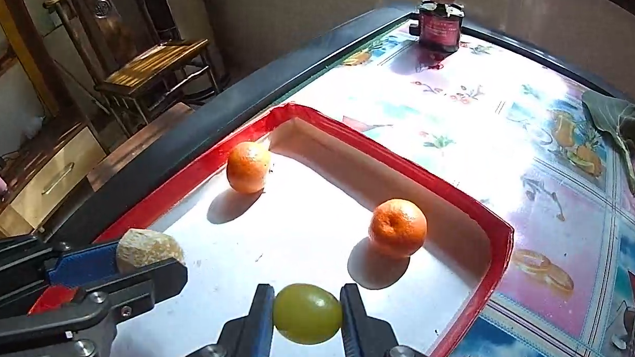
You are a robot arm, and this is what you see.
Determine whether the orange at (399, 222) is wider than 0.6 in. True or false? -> true
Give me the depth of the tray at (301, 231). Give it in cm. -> about 21.2 cm
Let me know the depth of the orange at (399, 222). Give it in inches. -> about 6.8 in
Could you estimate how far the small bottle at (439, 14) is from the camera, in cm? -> about 30.9 cm
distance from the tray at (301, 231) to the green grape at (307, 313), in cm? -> about 10.7 cm
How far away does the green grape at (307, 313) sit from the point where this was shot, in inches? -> about 4.2 in
